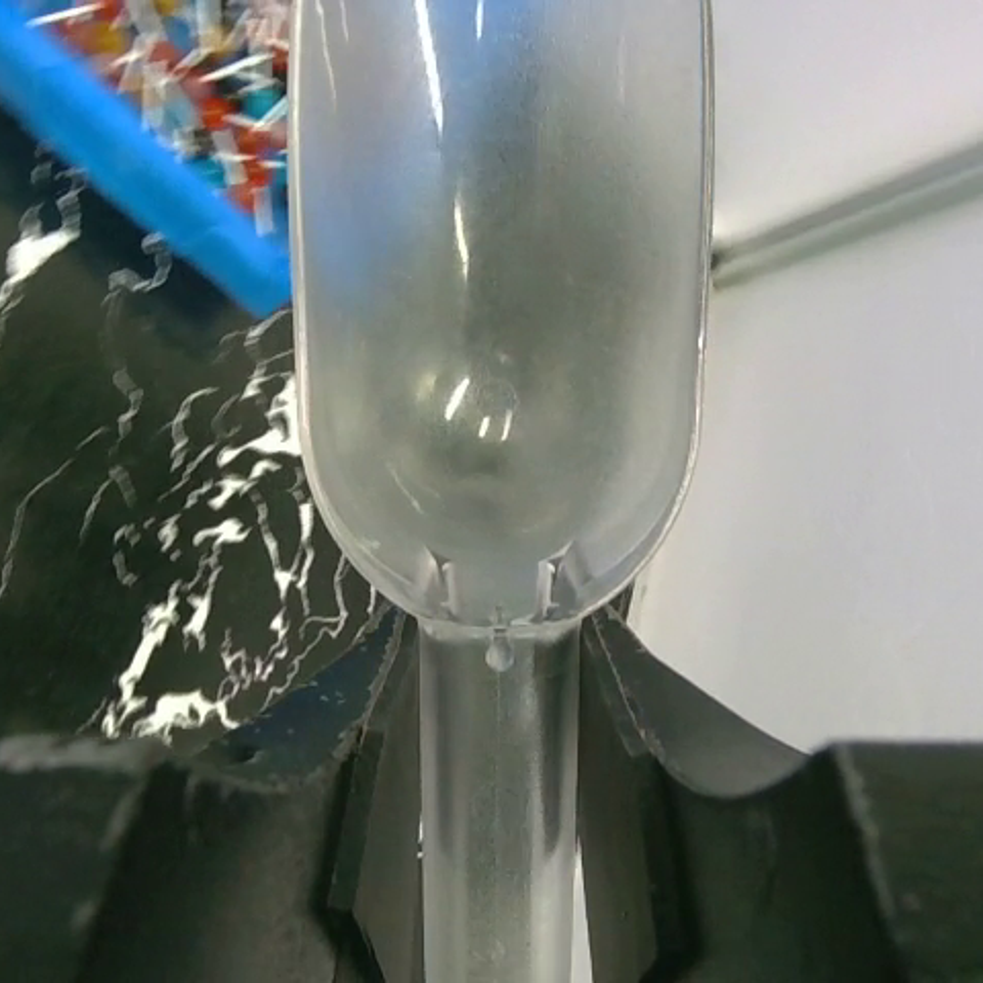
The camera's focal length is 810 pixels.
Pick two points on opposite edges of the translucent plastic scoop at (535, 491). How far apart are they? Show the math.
Actual size ≈ 5.4 cm
Endpoints: (314, 491), (680, 491)
Size in the image = 680 - 314 = 366 px
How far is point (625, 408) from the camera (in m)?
0.116
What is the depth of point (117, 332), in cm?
33.9
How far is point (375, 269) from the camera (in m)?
0.111
